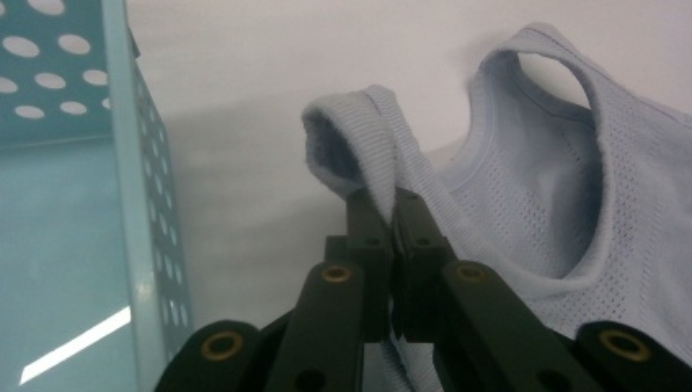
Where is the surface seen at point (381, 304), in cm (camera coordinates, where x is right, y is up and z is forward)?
(0.8, -2.4, 8.0)

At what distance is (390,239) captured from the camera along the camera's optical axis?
0.092 m

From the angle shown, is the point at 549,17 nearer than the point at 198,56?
No

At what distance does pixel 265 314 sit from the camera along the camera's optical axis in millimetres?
158

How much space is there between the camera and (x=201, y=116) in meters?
0.182

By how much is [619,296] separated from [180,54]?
255mm

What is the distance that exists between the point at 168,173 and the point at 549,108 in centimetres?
20.7

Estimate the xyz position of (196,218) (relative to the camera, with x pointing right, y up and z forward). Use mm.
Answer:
(-70, -10, 166)

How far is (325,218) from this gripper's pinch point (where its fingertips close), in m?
0.068

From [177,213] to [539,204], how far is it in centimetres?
18.5

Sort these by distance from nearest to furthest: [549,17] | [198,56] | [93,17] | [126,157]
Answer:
[126,157] → [93,17] → [198,56] → [549,17]

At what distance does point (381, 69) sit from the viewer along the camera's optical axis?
0.217 meters

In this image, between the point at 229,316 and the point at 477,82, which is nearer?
the point at 229,316

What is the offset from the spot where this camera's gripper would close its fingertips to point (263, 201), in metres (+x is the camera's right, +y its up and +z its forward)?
(-0.050, 0.005, 0.061)

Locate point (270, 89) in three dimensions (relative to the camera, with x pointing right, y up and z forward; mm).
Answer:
(-42, 59, 196)

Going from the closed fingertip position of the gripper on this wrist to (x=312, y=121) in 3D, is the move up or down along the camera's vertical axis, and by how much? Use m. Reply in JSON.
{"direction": "up", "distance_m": 0.030}

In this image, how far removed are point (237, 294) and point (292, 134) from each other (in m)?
0.086

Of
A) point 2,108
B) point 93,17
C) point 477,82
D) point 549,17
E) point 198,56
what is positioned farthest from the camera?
point 549,17

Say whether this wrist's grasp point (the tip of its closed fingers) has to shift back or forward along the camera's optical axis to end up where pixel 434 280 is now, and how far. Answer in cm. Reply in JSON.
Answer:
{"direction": "back", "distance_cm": 3.6}

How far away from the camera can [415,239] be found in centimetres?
8.0

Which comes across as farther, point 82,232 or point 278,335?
point 82,232

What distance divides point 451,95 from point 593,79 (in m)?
0.074

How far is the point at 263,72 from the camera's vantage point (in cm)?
19.9

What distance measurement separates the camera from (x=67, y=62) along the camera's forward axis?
0.408 feet

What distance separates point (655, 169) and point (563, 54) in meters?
0.078

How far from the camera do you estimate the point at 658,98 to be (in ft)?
0.868

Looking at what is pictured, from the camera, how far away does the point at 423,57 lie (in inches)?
8.95
